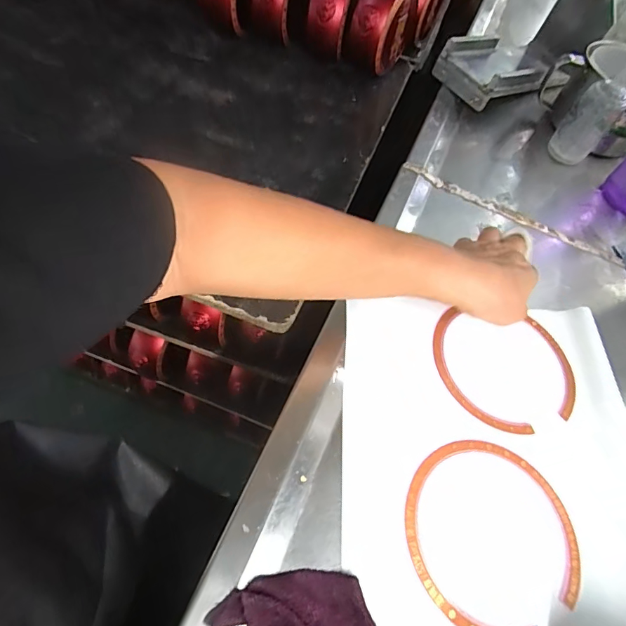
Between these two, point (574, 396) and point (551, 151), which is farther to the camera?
point (551, 151)

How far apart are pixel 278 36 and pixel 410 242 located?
1.822 feet

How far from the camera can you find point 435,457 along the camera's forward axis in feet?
1.170

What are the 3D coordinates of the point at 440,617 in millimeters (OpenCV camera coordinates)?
(88, 209, 299)

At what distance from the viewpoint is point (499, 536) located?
339 mm

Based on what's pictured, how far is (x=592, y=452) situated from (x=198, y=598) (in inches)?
13.40

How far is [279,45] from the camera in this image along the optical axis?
696 millimetres

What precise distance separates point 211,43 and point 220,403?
593 mm

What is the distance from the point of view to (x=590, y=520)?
349mm

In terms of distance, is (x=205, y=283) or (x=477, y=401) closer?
(x=205, y=283)

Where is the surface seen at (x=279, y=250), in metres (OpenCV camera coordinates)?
(-0.021, -0.040, 0.280)

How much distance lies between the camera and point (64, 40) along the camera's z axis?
2.231 feet

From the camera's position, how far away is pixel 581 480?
1.202 ft

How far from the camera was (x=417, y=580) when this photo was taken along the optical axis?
31.0 cm

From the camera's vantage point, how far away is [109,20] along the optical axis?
728 millimetres

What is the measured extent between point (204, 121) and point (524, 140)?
459 mm

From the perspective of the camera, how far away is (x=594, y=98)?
0.552 m

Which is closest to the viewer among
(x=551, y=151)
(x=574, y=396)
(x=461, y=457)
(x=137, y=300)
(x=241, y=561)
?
(x=137, y=300)

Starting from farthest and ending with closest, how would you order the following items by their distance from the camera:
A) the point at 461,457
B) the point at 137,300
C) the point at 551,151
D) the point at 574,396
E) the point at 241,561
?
the point at 551,151 > the point at 574,396 > the point at 461,457 > the point at 241,561 > the point at 137,300

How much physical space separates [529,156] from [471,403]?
41.0cm

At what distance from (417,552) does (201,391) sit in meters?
0.491

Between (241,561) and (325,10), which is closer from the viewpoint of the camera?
(241,561)

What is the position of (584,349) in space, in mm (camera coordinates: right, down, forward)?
(273, 36, 440)
